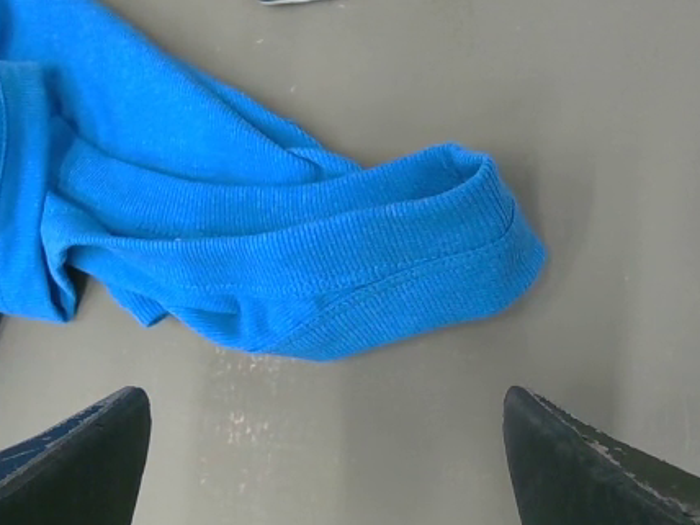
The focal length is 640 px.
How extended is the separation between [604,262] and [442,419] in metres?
0.072

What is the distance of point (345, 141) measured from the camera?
240 mm

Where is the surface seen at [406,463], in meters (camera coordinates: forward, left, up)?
(0.214, -0.019, -0.069)

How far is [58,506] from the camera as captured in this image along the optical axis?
3.75 inches

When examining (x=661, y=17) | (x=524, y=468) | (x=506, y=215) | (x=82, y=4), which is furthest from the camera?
(x=82, y=4)

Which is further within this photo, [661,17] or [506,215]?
[661,17]

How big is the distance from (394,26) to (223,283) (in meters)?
0.113

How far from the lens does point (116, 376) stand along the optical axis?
0.261 meters

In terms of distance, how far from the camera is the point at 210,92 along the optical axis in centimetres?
23.8

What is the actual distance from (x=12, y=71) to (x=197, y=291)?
11.7 cm

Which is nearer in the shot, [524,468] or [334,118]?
[524,468]

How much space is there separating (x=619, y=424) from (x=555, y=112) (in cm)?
10.2

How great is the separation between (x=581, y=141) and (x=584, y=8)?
0.045 metres

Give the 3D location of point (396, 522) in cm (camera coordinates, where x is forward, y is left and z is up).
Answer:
(21.2, -1.6, -8.9)

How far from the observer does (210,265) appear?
0.692ft

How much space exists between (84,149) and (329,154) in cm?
10.5

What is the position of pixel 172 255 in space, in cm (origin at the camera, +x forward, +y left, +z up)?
(21.5, 6.0, 0.2)

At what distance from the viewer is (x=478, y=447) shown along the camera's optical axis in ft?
0.678

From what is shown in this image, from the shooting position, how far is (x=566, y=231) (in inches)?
8.17

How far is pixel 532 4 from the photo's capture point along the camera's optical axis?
22.3 cm

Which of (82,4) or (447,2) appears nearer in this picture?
(447,2)

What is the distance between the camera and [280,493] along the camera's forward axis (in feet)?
0.751

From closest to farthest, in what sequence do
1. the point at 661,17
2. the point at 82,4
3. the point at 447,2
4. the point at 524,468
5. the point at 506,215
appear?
the point at 524,468
the point at 506,215
the point at 661,17
the point at 447,2
the point at 82,4
